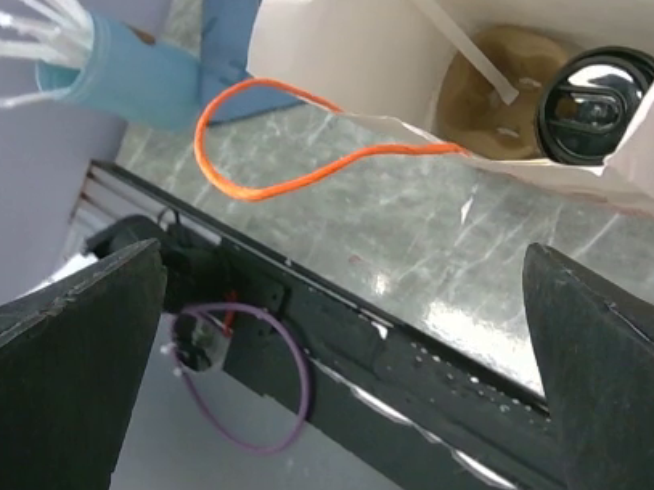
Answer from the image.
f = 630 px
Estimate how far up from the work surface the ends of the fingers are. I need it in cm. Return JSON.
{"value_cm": 39.3}

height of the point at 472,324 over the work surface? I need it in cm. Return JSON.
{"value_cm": 0.0}

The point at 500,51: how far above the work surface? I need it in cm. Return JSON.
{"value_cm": 3.8}

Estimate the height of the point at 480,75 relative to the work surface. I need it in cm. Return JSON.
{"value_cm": 2.8}

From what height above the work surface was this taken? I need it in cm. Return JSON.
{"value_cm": 51.7}

